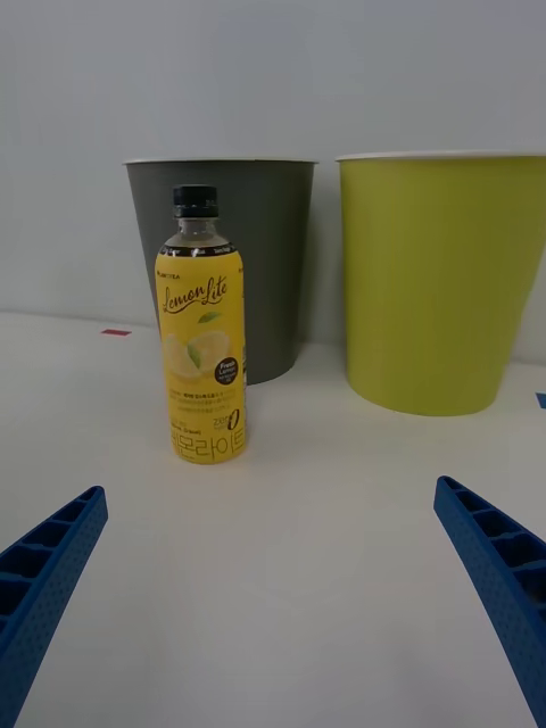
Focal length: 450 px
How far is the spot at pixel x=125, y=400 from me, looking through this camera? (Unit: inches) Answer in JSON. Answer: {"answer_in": 18.2}
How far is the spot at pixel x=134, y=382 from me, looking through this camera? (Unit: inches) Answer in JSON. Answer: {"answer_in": 19.8}
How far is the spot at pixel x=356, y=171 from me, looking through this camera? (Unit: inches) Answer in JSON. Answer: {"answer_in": 15.0}
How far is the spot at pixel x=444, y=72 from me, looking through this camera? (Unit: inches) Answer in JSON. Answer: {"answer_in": 18.0}
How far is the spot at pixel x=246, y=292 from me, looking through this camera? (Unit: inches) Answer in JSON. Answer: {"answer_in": 17.7}
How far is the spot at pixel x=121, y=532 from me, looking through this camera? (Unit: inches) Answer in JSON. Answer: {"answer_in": 11.3}
